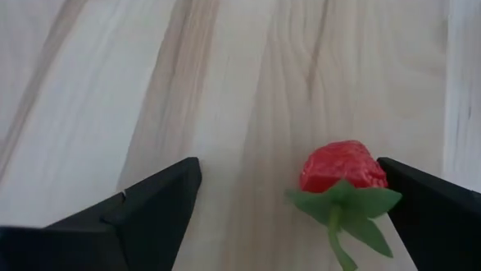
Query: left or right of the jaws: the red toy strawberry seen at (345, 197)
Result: right
